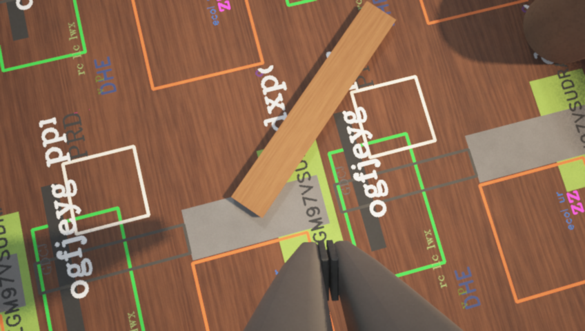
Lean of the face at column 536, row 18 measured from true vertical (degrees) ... 6
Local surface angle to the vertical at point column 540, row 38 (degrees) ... 7
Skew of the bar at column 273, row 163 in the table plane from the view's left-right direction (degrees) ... 56
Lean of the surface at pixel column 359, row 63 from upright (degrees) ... 90
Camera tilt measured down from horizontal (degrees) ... 84
